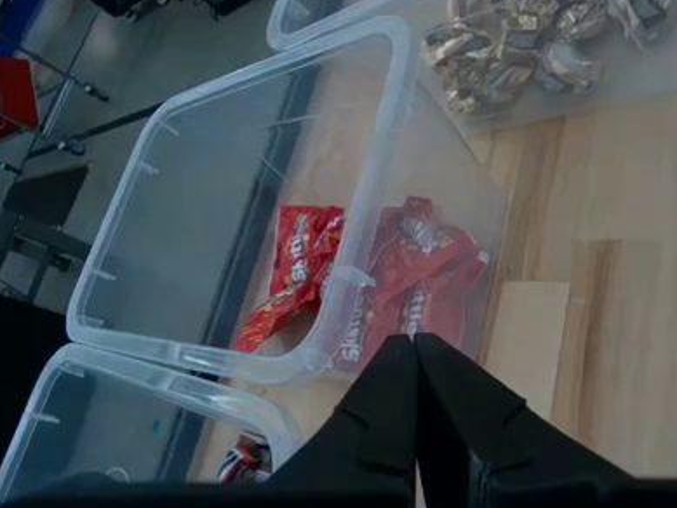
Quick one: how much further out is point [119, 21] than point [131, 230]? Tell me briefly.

My estimate is 12.4 ft.

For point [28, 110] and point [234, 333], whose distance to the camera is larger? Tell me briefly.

That's point [28, 110].

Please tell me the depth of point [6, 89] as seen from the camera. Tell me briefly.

Point [6, 89] sits about 11.0 ft away.

